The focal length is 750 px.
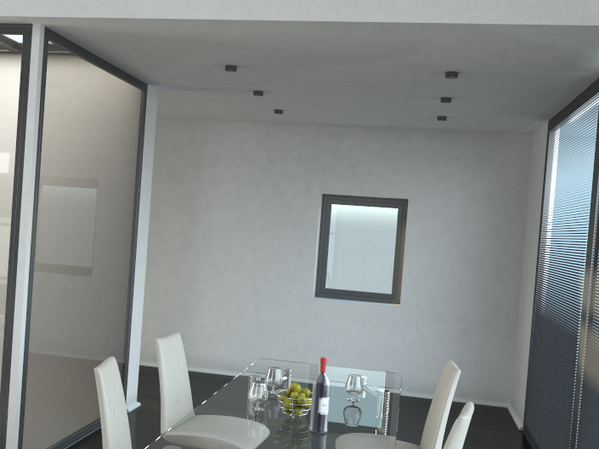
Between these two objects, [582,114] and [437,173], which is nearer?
[582,114]

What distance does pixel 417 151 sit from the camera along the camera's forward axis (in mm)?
7730

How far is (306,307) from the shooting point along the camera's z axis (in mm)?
7874

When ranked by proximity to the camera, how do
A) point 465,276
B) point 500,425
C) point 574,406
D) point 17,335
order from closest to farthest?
point 17,335 < point 574,406 < point 500,425 < point 465,276

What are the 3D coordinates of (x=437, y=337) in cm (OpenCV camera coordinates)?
(139, 114, 767)

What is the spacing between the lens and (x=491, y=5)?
3.83 metres

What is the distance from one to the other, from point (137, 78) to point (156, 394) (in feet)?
9.41

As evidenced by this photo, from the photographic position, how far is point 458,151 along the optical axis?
7.67 meters

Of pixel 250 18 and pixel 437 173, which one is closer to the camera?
pixel 250 18

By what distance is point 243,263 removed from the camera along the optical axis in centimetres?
798

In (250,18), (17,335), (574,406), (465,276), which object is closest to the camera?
(250,18)

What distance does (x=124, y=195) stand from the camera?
581 centimetres

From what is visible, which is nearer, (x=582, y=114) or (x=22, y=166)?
(x=22, y=166)

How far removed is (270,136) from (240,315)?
192 cm

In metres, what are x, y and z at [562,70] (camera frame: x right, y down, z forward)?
(1.61, -0.94, 4.73)

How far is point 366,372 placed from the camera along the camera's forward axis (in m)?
4.79

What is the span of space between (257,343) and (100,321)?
2701 mm

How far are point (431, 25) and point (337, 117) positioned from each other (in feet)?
11.1

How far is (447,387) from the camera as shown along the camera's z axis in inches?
152

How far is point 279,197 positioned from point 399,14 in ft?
13.7

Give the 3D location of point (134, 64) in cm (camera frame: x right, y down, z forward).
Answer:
(-117, -114, 534)

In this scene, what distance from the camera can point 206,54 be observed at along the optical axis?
4.90 metres

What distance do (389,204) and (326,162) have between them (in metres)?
0.79
